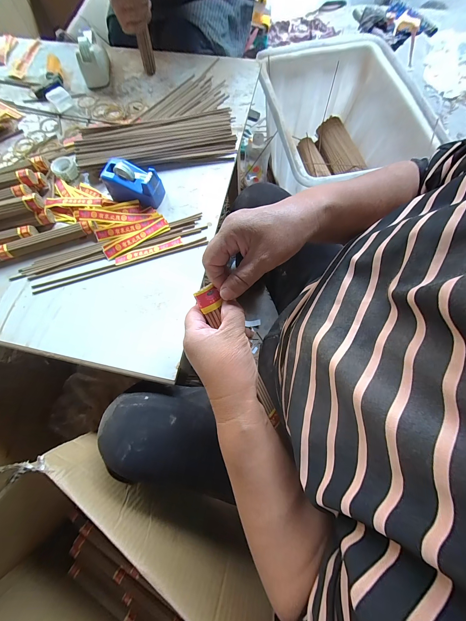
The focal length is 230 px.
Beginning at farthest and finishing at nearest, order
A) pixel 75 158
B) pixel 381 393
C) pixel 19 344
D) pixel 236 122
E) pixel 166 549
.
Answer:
pixel 236 122 → pixel 75 158 → pixel 19 344 → pixel 166 549 → pixel 381 393

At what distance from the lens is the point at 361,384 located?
149 millimetres

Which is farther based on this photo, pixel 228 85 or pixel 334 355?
pixel 228 85

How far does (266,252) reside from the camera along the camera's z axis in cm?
20.4

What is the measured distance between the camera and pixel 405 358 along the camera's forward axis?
0.15 metres

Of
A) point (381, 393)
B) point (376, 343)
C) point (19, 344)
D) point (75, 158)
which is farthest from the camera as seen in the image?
point (75, 158)

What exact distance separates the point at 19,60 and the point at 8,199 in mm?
516

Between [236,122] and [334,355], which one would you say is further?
[236,122]

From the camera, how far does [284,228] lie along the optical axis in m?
0.20

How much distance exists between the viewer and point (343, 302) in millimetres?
202

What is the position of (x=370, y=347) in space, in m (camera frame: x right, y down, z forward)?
(0.098, 0.028, 0.170)

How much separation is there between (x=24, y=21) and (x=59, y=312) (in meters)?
1.23

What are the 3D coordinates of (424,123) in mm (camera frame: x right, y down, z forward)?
(553, -535, 722)

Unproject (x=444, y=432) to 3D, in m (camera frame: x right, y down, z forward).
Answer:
(0.102, 0.060, 0.115)

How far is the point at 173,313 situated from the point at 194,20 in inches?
31.85

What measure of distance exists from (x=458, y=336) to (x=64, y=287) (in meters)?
0.50

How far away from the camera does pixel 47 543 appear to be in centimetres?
51.6

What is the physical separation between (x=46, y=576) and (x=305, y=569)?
0.68 metres

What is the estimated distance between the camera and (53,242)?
16.46 inches

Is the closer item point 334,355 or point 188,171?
point 334,355

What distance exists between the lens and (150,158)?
470 mm

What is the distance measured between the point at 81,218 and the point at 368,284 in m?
0.46

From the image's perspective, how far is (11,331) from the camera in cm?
37.0
